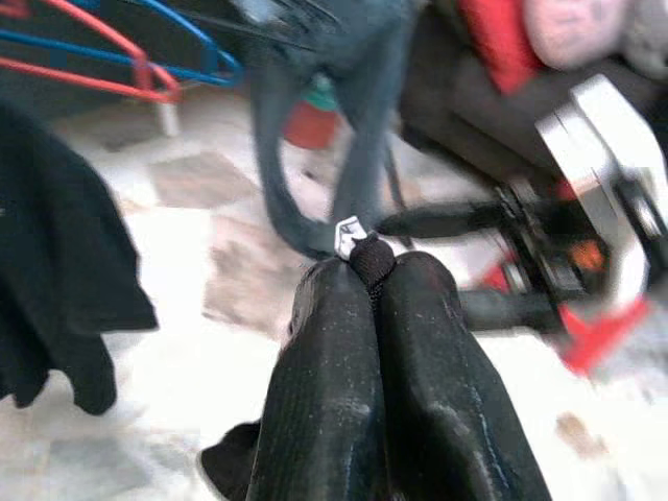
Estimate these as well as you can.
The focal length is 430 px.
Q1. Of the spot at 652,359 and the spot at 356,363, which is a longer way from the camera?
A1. The spot at 652,359.

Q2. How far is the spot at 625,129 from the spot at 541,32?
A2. 103.2 centimetres.

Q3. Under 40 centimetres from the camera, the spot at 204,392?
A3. No.

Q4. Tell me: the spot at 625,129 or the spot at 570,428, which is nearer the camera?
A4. The spot at 625,129.

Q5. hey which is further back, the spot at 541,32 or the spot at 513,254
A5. The spot at 541,32.

